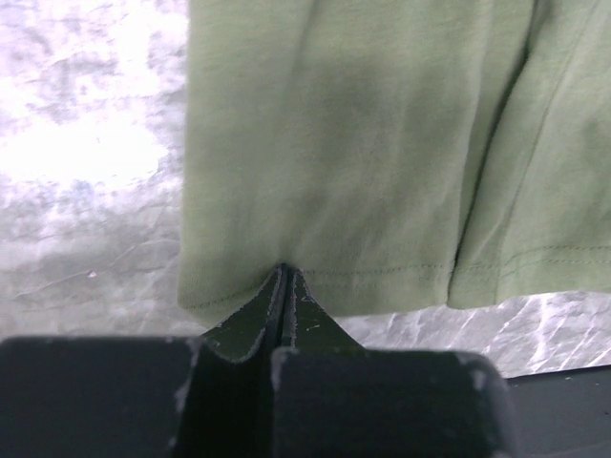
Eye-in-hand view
**Question:** If you measured straight from the point at 474,139 to the point at 49,304 with a ruler, what would you get?
A) 17cm
B) 25cm
**Answer:** A

**Question:** If you measured straight from the point at 97,116 to the point at 122,334 with a ruler, what would you get?
A) 4cm
B) 3cm
C) 6cm
D) 9cm
**Answer:** D

**Question:** If you measured straight from the point at 483,128 to the point at 142,133 with a ruler, what would you get?
A) 28cm
B) 8cm
C) 19cm
D) 12cm
**Answer:** D

**Question:** Checking: how far is the point at 97,116 from my camera right now?
A) 23cm
B) 12cm
**Answer:** B

**Question:** I'm checking: the point at 247,371 further than 3cm from the camera?
A) Yes
B) No
**Answer:** A

